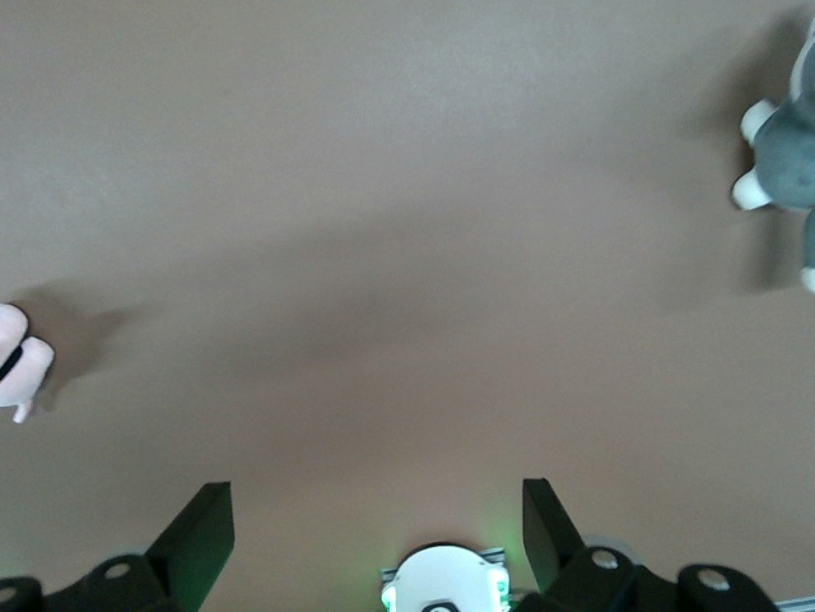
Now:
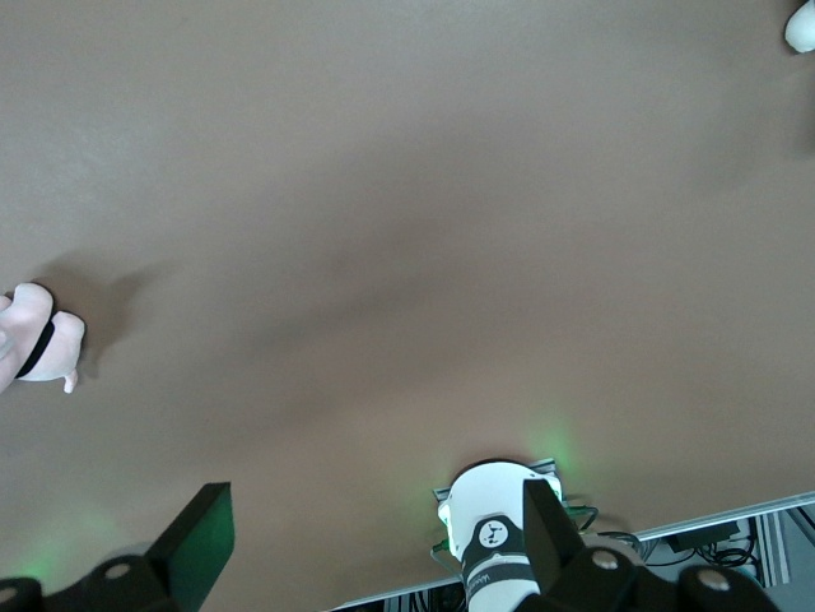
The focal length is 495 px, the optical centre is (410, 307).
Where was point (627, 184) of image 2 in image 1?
[597, 294]
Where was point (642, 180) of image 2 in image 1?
[610, 293]
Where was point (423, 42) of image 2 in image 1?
[435, 147]
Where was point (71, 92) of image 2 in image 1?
[103, 135]
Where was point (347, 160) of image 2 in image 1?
[349, 235]
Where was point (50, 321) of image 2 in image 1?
[19, 346]
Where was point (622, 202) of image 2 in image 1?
[591, 309]
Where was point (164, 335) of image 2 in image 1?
[135, 376]
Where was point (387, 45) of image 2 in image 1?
[403, 144]
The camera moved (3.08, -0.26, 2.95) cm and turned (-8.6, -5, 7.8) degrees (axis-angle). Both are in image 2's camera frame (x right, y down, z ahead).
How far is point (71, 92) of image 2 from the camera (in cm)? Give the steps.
Same point in image 1: (103, 135)
Lens distortion: small
With the camera's turn undone = (103, 135) rotated by (8.6, 5, -7.8) degrees = (119, 100)
Shift in x = 119 − 71 = 48 px
Pixels from centre = 119 − 410 = -291 px
Depth = (focal length × move right − pixels from centre × move ahead) / shift = (495 × 3.08 − (-291) × 2.95) / 48 = (1524.6 − (-858.45)) / 48 = 2383.05 / 48 = 49.6 cm
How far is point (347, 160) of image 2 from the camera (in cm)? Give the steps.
Same point in image 1: (349, 235)
Lens distortion: small
With the camera's turn undone = (349, 235) rotated by (8.6, 5, -7.8) degrees = (377, 164)
Shift in x = 377 − 347 = 30 px
Pixels from centre = 377 − 410 = -33 px
Depth = (focal length × move right − pixels from centre × move ahead) / shift = (495 × 3.08 − (-33) × 2.95) / 30 = (1524.6 − (-97.35)) / 30 = 1621.95 / 30 = 54.1 cm
